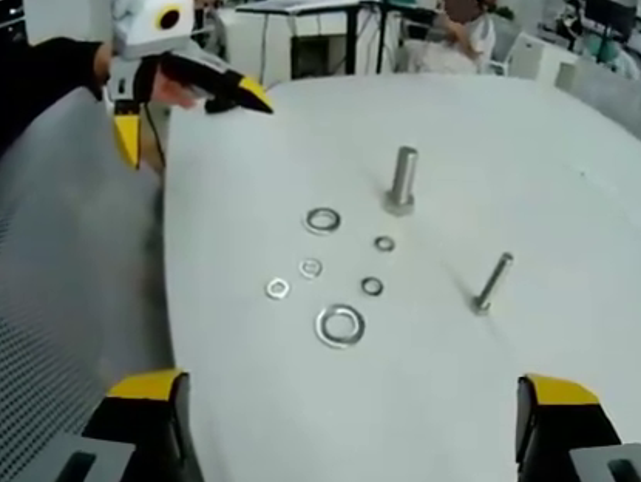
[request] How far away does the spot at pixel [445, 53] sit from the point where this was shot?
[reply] 183.5 centimeters
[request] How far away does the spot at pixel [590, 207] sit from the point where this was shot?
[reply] 33.8 centimeters
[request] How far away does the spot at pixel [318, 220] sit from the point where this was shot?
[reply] 31.3 centimeters
